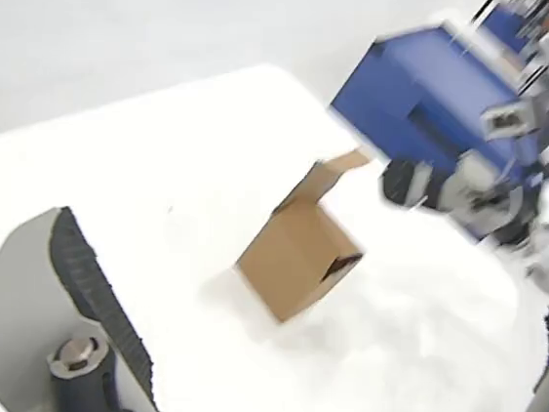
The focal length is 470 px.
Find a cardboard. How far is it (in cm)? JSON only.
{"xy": [299, 255], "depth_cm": 45.0}
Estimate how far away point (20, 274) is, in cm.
8.2
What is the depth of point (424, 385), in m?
0.539
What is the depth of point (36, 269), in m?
0.082
